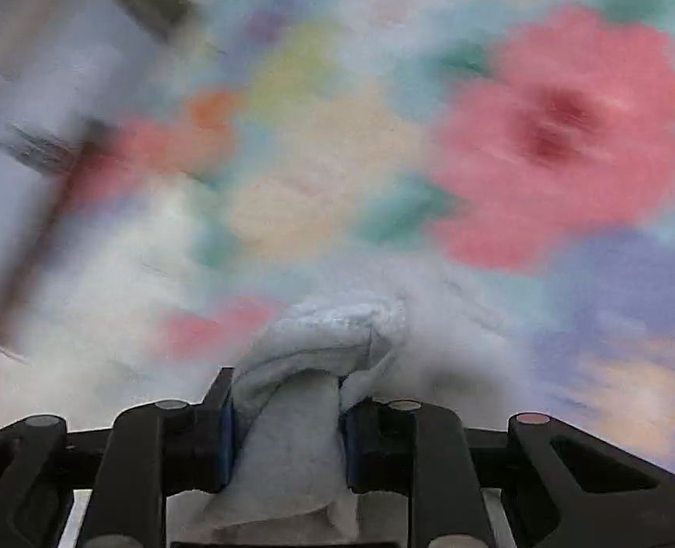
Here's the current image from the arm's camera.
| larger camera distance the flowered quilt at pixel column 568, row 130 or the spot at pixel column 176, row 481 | the flowered quilt at pixel column 568, row 130 |
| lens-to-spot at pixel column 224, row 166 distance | 51.2 centimetres |
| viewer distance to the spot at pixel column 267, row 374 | 11.4 centimetres |
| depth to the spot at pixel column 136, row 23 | 108.7 centimetres |
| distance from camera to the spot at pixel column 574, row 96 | 27.1 centimetres |
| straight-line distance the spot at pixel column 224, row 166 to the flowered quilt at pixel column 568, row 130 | 32.9 centimetres |
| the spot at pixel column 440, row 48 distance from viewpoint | 37.2 centimetres |
